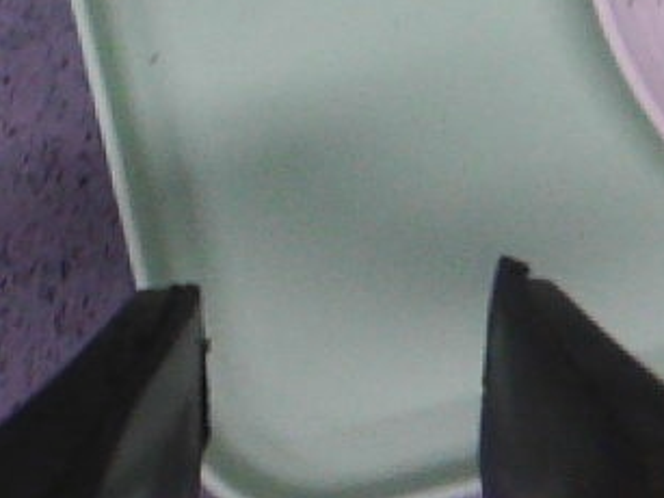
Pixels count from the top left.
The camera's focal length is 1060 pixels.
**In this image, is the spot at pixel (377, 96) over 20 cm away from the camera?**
yes

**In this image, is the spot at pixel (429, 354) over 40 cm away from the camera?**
no

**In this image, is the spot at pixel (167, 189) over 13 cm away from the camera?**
yes

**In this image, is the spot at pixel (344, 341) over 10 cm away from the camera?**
yes

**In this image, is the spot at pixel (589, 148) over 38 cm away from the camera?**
no

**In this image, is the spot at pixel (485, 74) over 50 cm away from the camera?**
no

